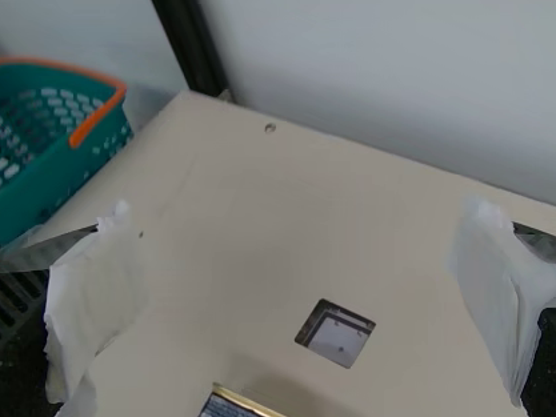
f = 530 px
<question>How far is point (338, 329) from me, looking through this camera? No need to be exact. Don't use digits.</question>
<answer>Forty-eight centimetres</answer>
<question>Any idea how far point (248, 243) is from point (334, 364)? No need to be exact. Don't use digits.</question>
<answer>Seventeen centimetres</answer>
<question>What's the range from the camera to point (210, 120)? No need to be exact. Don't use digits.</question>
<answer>Seventy-two centimetres</answer>
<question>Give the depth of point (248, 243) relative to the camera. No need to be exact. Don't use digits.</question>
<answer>Fifty-seven centimetres</answer>
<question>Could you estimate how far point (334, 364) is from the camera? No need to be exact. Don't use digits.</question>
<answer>Forty-six centimetres</answer>
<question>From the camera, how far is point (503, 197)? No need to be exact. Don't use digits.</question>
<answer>Fifty-three centimetres</answer>
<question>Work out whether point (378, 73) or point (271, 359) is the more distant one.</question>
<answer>Point (378, 73)</answer>
